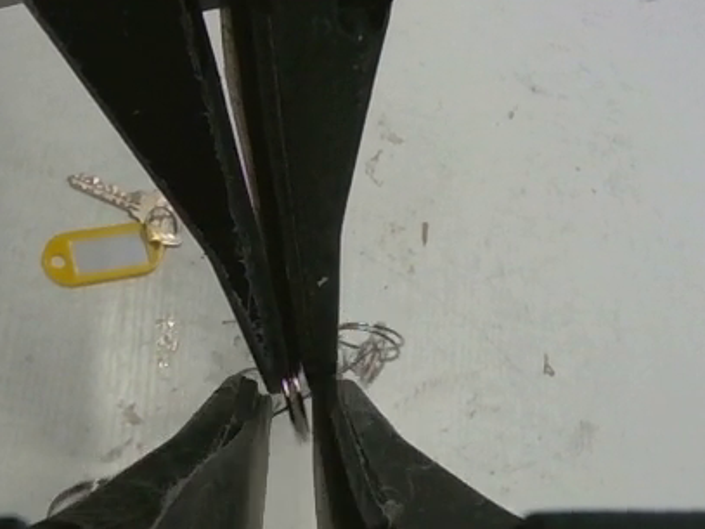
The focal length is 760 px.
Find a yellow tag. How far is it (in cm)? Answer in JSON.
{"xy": [90, 255], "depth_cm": 30.8}
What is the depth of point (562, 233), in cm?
40.8
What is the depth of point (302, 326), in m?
0.134
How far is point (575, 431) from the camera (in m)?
0.377
